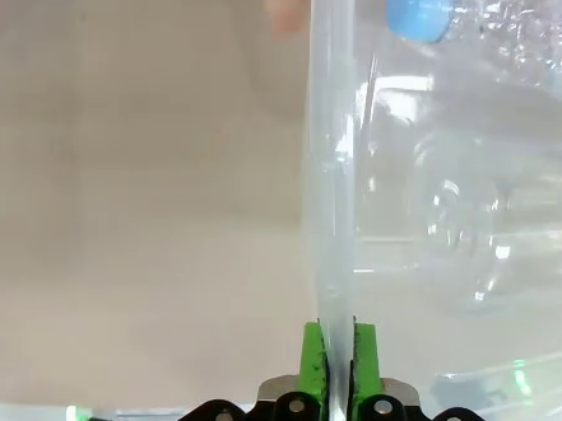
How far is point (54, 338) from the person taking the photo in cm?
32.8

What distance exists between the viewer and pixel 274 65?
0.822 feet

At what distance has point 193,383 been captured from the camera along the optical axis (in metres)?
0.38

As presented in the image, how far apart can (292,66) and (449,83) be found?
0.286ft

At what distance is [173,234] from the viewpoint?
11.72 inches

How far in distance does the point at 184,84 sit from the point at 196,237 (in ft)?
0.34

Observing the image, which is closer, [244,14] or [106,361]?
[244,14]

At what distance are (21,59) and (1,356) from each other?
25.1 centimetres

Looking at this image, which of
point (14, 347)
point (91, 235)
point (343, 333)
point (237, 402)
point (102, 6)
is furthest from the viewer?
point (237, 402)

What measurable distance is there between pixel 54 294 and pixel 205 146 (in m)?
0.16

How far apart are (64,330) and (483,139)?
0.32 meters

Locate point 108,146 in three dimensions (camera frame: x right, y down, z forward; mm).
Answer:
(-101, -38, 258)

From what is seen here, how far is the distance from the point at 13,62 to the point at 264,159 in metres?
0.16

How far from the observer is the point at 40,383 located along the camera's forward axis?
352mm

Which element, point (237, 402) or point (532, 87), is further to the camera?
point (237, 402)

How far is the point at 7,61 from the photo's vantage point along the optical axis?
8.60 inches

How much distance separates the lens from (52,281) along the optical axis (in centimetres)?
29.9

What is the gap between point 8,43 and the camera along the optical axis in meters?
0.21

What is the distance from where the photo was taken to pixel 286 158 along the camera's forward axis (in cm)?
28.2

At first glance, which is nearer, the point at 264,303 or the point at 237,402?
the point at 264,303

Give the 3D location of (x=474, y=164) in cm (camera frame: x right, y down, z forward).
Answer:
(11.1, -2.8, 25.0)

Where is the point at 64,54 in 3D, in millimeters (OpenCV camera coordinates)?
(-119, -86, 224)

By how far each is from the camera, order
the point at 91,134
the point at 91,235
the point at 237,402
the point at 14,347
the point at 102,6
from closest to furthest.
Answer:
the point at 102,6 < the point at 91,134 < the point at 91,235 < the point at 14,347 < the point at 237,402
